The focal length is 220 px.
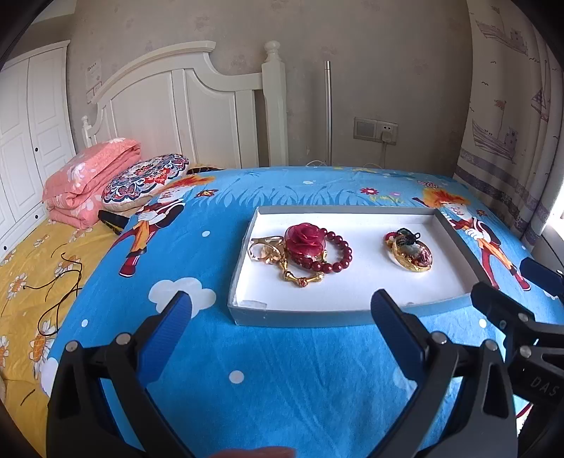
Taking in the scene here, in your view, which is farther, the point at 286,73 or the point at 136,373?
the point at 286,73

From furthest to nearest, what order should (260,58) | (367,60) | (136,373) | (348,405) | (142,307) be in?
(260,58)
(367,60)
(142,307)
(348,405)
(136,373)

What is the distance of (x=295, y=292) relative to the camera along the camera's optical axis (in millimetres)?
221

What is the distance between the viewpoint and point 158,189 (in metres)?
0.599

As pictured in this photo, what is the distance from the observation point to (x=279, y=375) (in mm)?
152

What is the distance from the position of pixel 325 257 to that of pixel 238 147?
0.757 m

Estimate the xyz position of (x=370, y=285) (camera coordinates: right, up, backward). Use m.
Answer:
(0.099, -0.059, -0.222)

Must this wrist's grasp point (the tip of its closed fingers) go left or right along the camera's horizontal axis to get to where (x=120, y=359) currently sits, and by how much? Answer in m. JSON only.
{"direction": "left", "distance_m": 0.056}

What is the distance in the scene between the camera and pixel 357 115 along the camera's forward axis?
2.329 ft

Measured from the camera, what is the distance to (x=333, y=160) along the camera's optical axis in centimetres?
83.8

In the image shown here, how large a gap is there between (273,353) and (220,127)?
896mm

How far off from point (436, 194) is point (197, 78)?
0.965m

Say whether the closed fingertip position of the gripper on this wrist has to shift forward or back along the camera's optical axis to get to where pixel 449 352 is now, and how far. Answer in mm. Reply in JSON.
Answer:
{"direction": "back", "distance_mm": 79}

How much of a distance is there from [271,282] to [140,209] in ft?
1.143

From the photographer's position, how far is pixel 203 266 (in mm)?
261

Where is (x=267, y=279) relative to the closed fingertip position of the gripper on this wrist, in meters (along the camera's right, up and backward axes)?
(-0.015, -0.018, -0.106)

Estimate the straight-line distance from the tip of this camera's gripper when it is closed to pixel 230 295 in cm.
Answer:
7.3

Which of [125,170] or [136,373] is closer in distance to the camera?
[136,373]

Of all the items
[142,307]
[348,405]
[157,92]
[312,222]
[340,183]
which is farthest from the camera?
[157,92]

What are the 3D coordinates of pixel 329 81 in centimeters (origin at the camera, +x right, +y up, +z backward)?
(16.2, 50.8, -59.6)

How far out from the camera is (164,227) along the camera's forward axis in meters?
0.337

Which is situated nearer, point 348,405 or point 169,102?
point 348,405

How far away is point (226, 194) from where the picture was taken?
0.418 meters

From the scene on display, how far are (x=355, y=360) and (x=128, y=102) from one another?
1.408 meters

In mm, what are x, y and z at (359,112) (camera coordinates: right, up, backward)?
(298, 456, -702)

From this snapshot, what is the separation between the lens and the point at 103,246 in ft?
1.903

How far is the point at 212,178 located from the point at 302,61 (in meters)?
0.597
